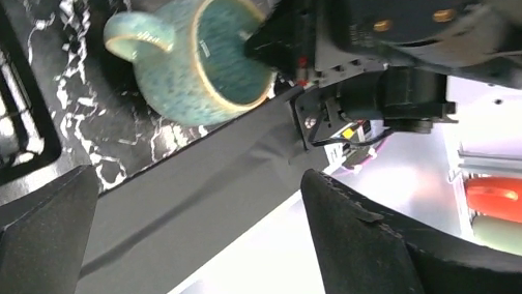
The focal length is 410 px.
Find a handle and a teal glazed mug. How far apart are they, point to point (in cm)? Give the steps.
Handle: pixel (135, 34), depth ~ 27.6 cm
Teal glazed mug: pixel (197, 79), depth ~ 28.1 cm
Difference across the image ~ 5.2 cm
Depth difference = 28.1 - 27.6 = 0.5 cm
Total distance = sqrt(difference across the image**2 + depth difference**2) = sqrt(5.2**2 + 0.5**2) = 5.2 cm
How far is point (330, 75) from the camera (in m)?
0.28
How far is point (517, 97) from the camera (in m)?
0.36
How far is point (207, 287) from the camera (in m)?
0.42
